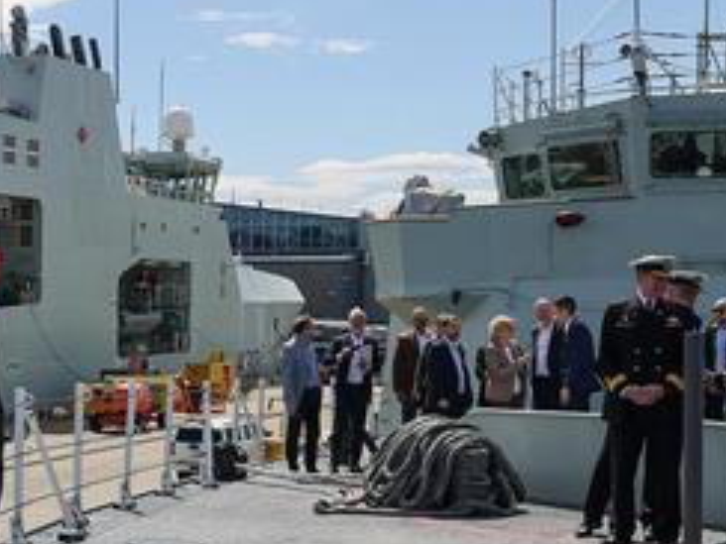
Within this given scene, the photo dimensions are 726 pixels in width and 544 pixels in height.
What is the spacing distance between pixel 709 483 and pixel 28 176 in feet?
78.6

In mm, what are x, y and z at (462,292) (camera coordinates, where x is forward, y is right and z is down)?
(16619, 1126, 249)

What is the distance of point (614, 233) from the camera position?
16.1 metres

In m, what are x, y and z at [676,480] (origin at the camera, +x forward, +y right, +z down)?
(7.99, 1.69, 1.15)

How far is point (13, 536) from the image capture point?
24.4 feet

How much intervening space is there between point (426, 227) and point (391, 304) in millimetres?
1257

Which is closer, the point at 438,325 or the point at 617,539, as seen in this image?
the point at 617,539

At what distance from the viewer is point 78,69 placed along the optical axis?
32.2 metres

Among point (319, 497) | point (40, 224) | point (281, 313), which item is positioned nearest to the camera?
point (319, 497)

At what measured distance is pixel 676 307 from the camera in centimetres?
780

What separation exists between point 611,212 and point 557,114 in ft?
4.63

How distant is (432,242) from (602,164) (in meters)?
2.07

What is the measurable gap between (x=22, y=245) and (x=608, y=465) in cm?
2474

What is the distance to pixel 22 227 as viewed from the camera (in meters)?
31.3

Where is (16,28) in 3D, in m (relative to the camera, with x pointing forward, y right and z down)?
(30.76, -7.84, -5.58)

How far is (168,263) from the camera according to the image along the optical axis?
36432mm

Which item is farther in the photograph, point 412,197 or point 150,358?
point 150,358

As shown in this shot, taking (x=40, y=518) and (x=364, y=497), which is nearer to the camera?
(x=364, y=497)

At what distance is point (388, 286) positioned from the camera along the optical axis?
56.3 feet

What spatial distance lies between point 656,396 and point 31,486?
12231 millimetres

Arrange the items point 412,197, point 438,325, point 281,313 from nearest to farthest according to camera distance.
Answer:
1. point 438,325
2. point 412,197
3. point 281,313

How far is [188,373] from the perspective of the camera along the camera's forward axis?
29401 mm

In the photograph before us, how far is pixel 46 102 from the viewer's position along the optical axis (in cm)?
3112
